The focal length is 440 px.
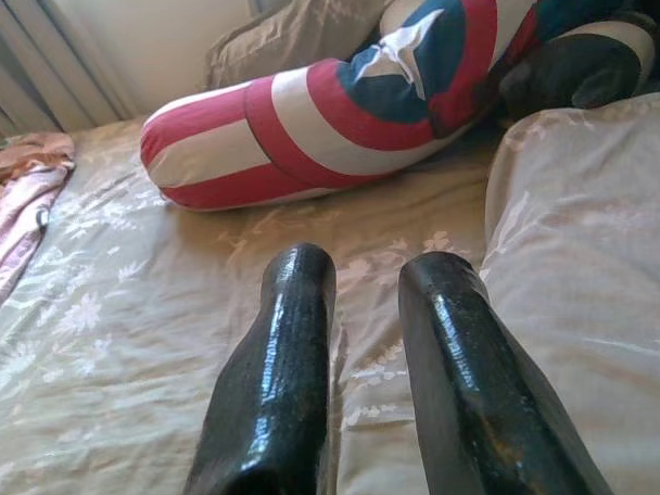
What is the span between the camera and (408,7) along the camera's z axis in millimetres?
941

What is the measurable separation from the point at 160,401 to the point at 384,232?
14.18 inches

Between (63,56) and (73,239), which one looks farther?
(63,56)

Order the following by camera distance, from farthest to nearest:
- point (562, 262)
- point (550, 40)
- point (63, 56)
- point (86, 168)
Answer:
1. point (63, 56)
2. point (86, 168)
3. point (550, 40)
4. point (562, 262)

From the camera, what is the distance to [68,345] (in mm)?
599

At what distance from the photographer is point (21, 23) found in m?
1.181

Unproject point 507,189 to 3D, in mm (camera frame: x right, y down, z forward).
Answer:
(215, -71, 522)

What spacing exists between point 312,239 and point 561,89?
0.393m

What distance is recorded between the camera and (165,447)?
0.438m

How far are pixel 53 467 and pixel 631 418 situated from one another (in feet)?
1.716

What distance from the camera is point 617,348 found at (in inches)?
11.23

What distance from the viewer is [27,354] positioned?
0.604 m

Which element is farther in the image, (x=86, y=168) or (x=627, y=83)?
(x=86, y=168)

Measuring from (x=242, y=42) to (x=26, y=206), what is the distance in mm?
651

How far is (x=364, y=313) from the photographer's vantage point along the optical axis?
20.45 inches

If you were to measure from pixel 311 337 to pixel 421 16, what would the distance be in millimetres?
683

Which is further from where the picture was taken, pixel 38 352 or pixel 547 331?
pixel 38 352

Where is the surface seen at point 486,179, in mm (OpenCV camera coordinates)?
(232, -101, 640)

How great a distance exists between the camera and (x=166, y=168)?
0.706m

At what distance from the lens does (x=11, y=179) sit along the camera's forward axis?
1.023 m

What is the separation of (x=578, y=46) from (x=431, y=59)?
189mm

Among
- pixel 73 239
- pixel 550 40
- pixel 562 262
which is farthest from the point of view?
pixel 73 239

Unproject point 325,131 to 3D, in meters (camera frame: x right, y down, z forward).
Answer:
(-0.007, -0.167, 0.625)
